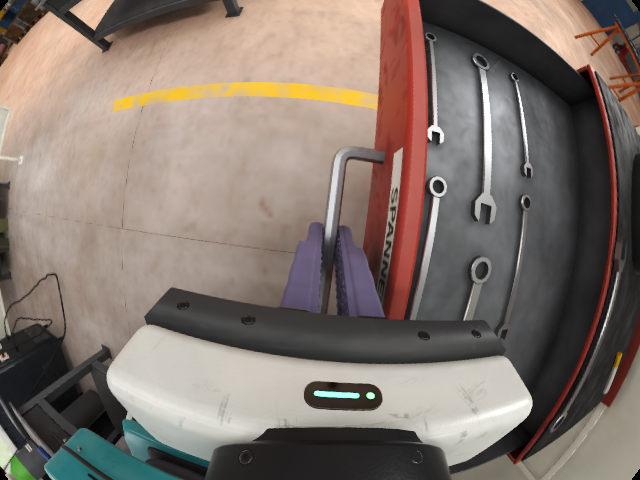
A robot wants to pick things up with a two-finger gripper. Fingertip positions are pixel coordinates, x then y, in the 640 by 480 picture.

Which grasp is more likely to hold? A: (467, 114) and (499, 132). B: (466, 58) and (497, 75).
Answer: A

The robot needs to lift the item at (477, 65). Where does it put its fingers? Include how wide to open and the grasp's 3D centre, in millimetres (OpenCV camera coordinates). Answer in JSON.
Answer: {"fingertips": [[470, 116], [497, 136]], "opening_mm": 44, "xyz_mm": [196, -135, 212]}

